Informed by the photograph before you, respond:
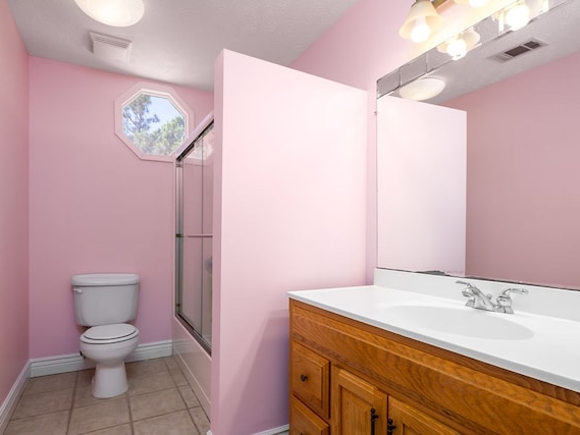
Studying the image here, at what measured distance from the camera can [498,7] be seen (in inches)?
53.2

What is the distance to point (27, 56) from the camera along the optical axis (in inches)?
98.7

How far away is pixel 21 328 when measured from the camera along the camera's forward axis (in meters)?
2.35

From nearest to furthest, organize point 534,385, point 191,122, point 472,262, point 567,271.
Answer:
point 534,385 < point 567,271 < point 472,262 < point 191,122

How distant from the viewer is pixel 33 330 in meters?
2.56

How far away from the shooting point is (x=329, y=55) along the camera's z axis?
228 centimetres

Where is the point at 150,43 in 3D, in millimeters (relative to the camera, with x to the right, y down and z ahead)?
(-1020, -1271, 2408)

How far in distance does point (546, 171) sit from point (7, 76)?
9.38ft

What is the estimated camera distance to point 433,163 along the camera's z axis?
65.3 inches

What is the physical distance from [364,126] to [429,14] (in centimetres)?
64

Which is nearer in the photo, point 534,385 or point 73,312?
point 534,385

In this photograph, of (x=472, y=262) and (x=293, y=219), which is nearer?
(x=472, y=262)

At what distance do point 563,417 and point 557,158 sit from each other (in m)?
0.89

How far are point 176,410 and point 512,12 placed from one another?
8.70 ft

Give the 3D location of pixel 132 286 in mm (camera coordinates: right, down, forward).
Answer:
(-1285, 563, 2678)

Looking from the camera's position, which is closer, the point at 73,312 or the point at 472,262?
the point at 472,262

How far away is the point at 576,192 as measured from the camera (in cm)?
114

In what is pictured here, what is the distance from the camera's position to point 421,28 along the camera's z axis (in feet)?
5.05

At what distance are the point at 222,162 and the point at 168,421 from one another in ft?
5.16

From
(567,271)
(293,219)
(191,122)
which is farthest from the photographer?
(191,122)

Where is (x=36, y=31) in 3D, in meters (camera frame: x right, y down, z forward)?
(-1.75, -1.28, 2.25)

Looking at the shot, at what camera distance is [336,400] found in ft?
4.03

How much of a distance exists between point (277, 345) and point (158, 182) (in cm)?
197
